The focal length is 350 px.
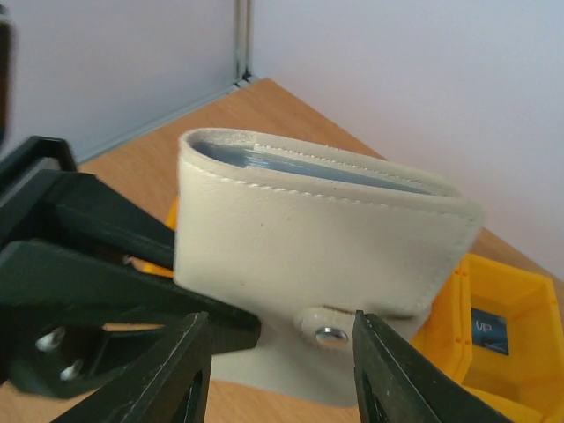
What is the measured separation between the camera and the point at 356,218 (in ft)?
0.282

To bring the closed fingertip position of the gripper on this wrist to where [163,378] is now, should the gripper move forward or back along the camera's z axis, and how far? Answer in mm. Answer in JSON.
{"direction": "back", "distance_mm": 34}

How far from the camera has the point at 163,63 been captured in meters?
0.654

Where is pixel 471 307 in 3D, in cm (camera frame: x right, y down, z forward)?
(27.3, 14.0, 48.7)

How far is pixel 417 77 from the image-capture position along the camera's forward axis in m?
0.526

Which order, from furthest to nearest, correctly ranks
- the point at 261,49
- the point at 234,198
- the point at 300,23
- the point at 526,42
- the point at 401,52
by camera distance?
the point at 261,49
the point at 300,23
the point at 401,52
the point at 526,42
the point at 234,198

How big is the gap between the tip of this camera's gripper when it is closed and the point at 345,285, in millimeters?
23

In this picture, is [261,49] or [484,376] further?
[261,49]

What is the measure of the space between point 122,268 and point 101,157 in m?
0.560

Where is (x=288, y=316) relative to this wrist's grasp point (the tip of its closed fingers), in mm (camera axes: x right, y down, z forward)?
(2, 2, 19)

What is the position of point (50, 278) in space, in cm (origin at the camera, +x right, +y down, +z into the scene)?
(-6.3, 1.9, 9.5)

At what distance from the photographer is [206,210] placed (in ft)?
0.292

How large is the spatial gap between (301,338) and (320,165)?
0.063 m

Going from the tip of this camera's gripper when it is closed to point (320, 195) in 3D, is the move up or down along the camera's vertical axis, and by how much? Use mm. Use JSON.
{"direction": "up", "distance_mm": 37}

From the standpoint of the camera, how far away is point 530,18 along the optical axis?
0.393m

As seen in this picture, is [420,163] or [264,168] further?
[420,163]

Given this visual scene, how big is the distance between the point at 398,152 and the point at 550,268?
30.0cm

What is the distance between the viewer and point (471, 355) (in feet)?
1.210

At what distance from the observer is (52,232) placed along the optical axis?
0.116m

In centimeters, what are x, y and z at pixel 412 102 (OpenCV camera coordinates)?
(21.5, -17.1, 55.5)

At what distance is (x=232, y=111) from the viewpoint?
696 millimetres

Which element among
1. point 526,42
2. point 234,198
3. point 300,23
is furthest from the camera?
point 300,23

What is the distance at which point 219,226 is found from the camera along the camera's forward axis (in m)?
0.092

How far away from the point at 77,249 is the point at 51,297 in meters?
0.032

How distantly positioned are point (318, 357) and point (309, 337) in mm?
13

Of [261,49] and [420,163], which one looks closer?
[420,163]

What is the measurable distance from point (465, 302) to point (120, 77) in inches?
25.18
